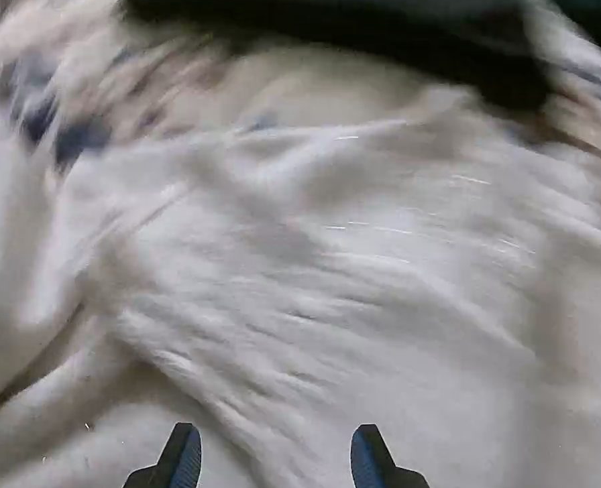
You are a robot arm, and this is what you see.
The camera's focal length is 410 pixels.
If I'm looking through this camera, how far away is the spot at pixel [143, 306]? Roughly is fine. 18 cm
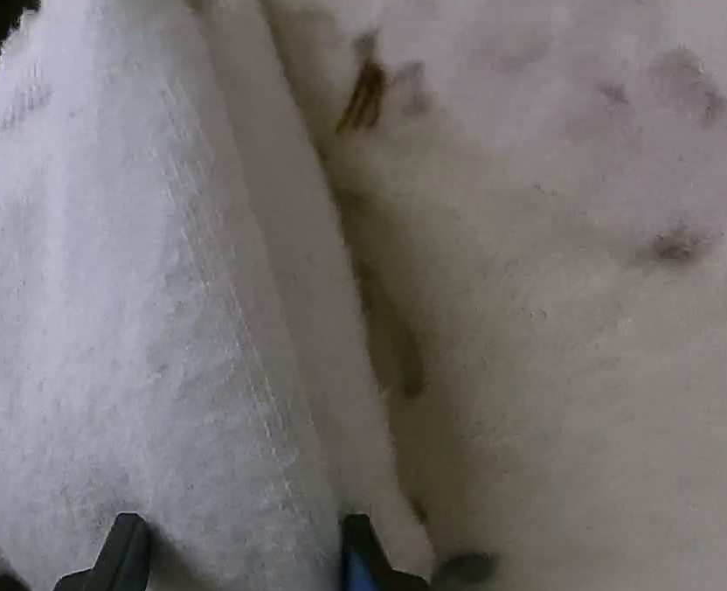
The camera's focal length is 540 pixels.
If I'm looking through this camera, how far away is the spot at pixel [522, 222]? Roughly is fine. 14 cm
